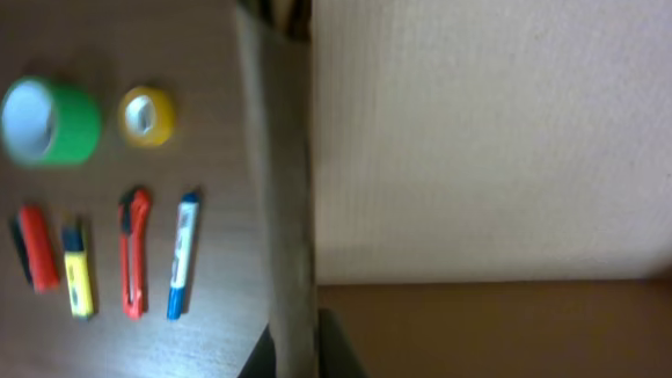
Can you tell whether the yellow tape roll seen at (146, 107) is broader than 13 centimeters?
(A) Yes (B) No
(B)

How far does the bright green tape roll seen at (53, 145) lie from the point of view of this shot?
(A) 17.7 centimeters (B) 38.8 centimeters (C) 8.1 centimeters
(B)

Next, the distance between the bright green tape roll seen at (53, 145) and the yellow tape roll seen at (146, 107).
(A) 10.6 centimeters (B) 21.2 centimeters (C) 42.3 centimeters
(A)

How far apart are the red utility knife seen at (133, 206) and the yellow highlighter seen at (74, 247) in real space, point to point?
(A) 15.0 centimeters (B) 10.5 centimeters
(B)

